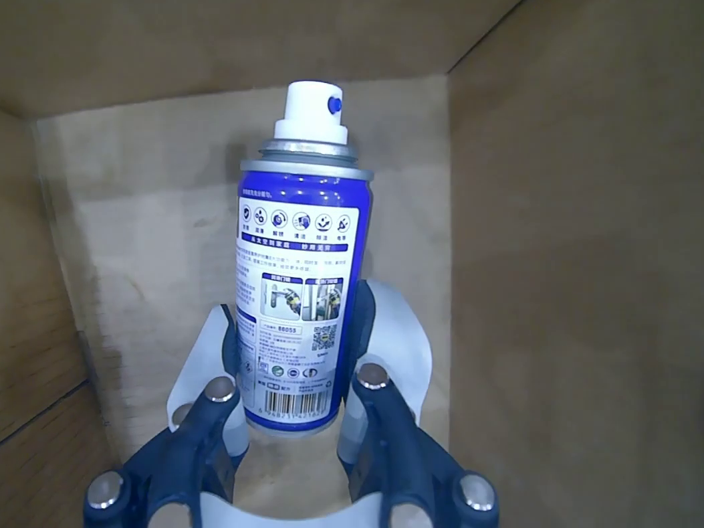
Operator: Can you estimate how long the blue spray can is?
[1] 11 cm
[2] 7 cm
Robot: 1
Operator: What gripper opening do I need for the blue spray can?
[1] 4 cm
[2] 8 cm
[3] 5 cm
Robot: 1
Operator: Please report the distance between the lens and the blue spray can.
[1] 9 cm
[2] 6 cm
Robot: 1
